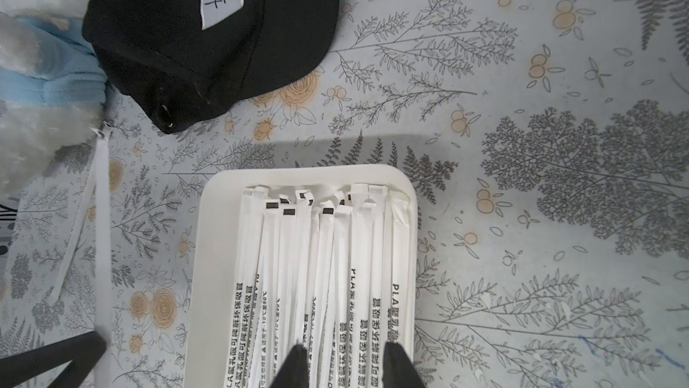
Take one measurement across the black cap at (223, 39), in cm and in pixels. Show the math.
Real size ~ 20.9 cm
Opposite edges: (86, 39), (331, 39)
Size in the image = 331 - 86 = 245 px
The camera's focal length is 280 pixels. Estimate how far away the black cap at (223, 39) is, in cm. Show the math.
Distance from the camera = focal length * real size / size in the image = 280 * 20.9 / 245 = 23.9 cm
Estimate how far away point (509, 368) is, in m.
0.19
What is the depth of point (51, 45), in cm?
30.7
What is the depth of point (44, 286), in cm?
38.6
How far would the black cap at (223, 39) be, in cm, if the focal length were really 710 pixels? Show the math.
Distance from the camera = focal length * real size / size in the image = 710 * 20.9 / 245 = 60.6 cm
